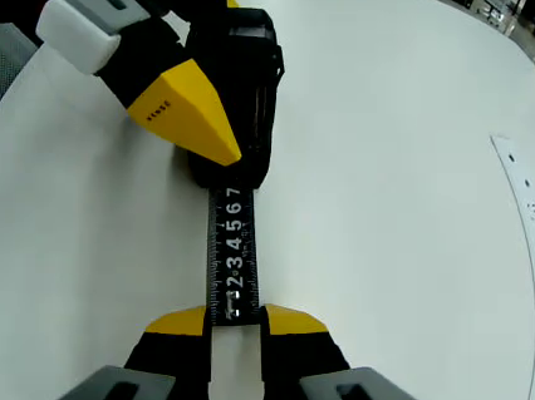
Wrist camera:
The depth of the tape measure at (234,305) is 4.4 inches.
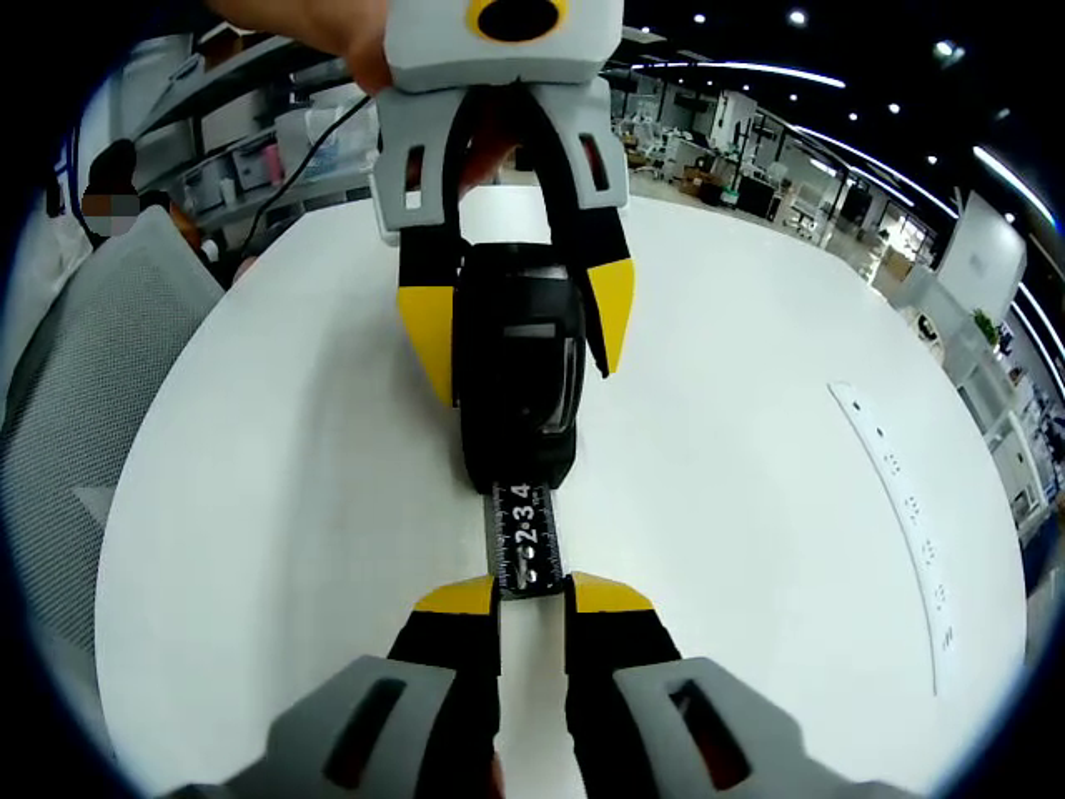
The depth of the tape measure is 5.1 inches.
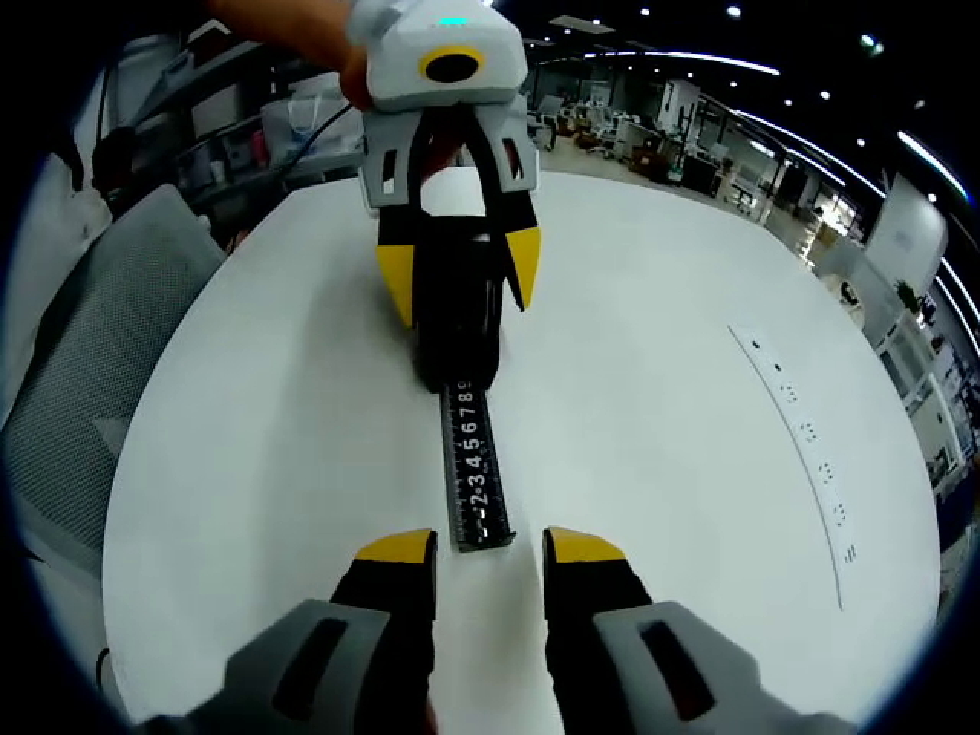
The depth of the tape measure is 5.4 inches.
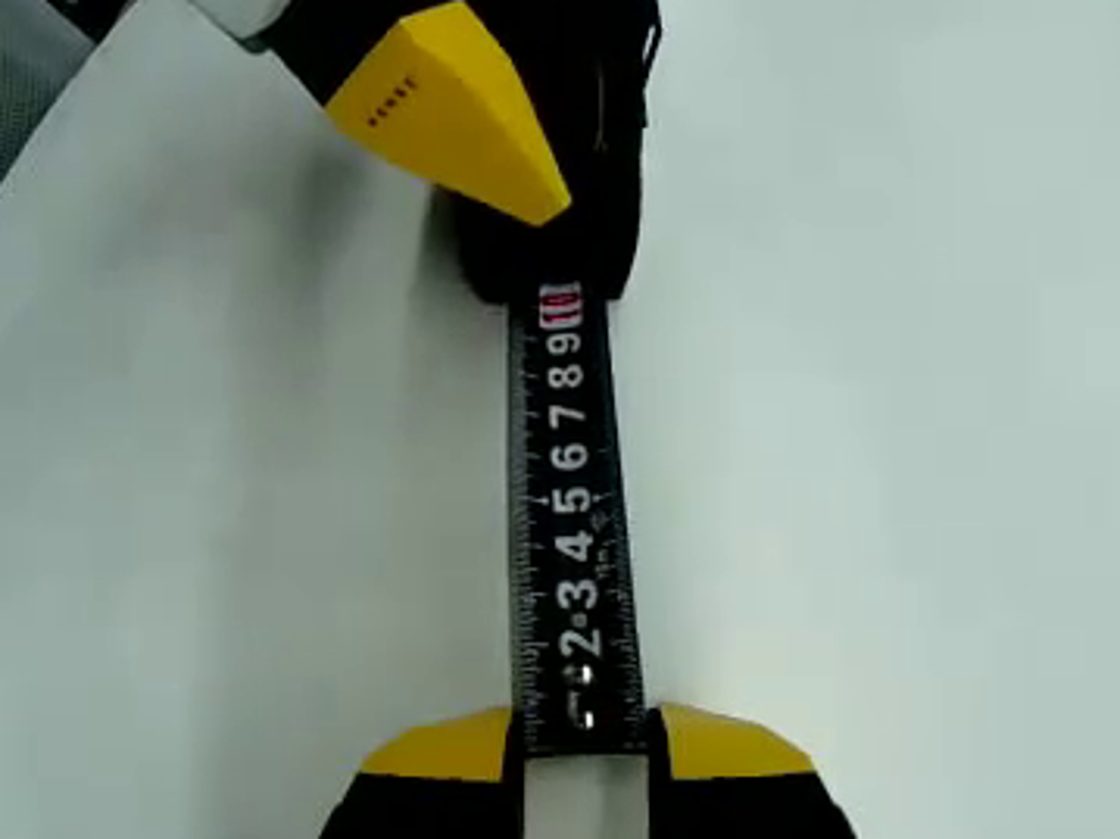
The depth of the tape measure at (575,650) is 4.6 inches.
